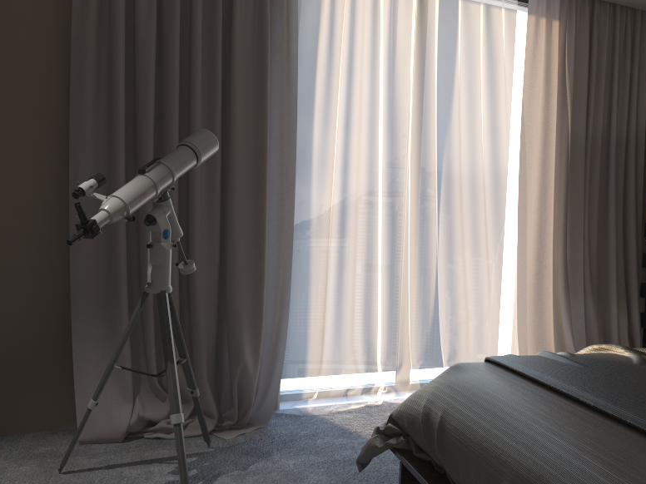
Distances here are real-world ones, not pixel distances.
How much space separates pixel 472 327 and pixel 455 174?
94 cm

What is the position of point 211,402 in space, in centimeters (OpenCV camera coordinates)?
(-52, 76, 354)

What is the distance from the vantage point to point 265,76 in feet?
12.0

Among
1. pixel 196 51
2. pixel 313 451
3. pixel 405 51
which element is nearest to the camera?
pixel 313 451

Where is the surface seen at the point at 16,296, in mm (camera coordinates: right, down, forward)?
(-1363, 246, 3496)

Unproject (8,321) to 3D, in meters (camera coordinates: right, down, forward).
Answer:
(-1.39, 0.36, 3.49)

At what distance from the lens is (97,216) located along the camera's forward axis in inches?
106

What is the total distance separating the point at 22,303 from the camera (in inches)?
138

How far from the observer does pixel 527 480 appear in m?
1.74

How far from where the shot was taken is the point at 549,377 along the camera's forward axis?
220 centimetres

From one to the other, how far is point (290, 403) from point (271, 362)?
339mm

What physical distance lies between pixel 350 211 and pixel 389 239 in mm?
308

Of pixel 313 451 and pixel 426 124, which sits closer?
pixel 313 451

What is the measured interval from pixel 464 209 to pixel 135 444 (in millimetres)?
2184

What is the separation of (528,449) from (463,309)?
8.16ft

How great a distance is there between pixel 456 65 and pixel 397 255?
3.76 ft

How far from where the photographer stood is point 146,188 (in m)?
2.84

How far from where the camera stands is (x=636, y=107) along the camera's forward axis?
462 cm

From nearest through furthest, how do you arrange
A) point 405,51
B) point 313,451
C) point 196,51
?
point 313,451 < point 196,51 < point 405,51

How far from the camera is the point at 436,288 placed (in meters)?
4.17

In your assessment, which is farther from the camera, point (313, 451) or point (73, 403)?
point (73, 403)

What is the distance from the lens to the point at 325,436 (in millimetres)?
3539

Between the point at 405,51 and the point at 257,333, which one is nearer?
the point at 257,333
